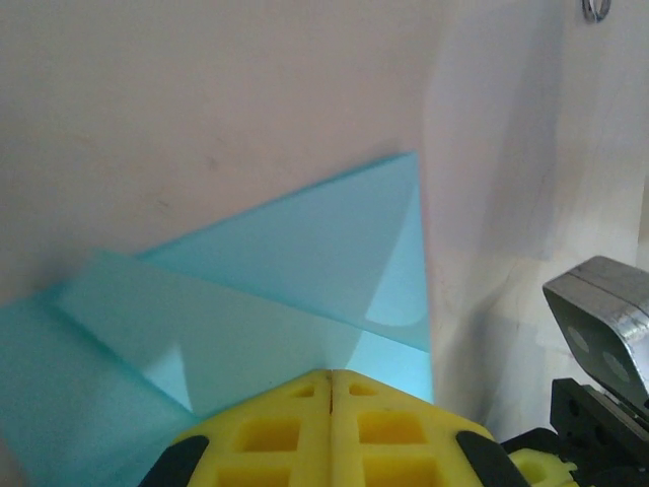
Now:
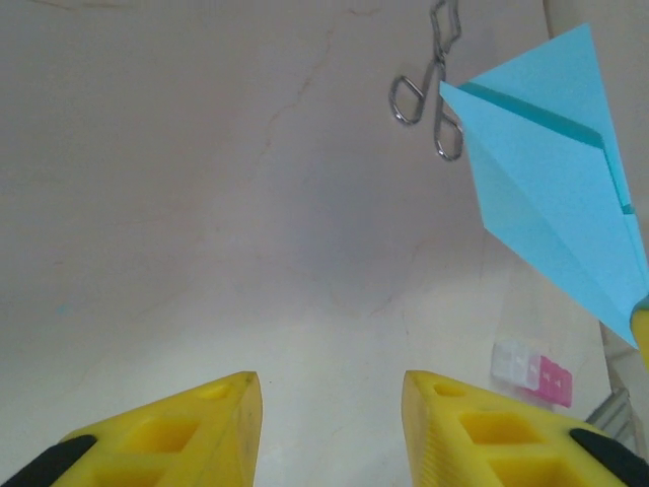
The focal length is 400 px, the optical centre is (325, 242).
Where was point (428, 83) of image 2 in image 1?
out of view
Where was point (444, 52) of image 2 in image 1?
out of view
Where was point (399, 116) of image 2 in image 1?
out of view
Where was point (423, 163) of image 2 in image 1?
[566, 13]
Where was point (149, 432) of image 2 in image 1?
on the gripper
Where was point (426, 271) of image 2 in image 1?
[545, 215]
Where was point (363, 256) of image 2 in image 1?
[487, 200]
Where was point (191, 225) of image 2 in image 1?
[95, 146]
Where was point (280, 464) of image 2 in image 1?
out of view
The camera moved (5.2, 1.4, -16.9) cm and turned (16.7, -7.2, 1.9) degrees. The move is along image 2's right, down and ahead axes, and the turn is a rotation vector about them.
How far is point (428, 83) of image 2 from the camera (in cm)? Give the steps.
Match in image 1: out of view, so can't triangulate
Depth ≈ 39.5 cm
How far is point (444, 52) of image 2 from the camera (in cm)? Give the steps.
Match in image 1: out of view, so can't triangulate
Depth ≈ 42.3 cm
